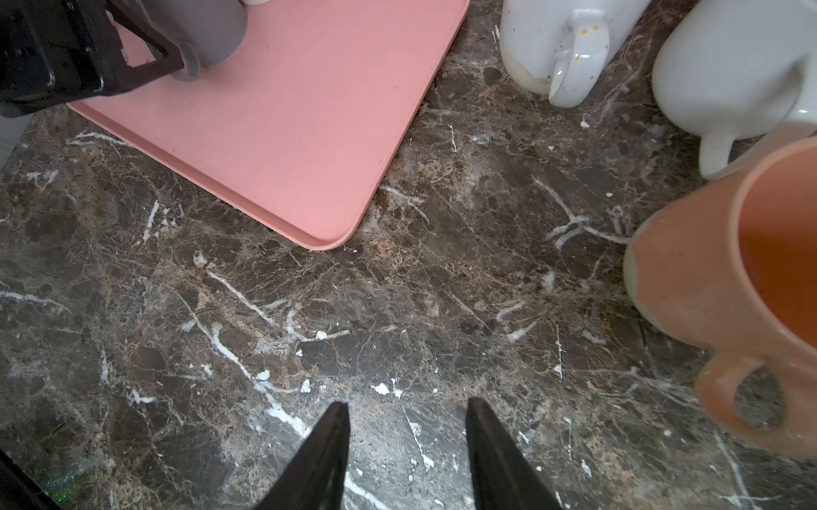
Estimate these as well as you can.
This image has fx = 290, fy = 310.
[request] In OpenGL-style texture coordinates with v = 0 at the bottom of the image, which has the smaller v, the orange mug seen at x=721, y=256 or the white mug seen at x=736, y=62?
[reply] the orange mug
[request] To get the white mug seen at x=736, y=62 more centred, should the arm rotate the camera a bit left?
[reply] no
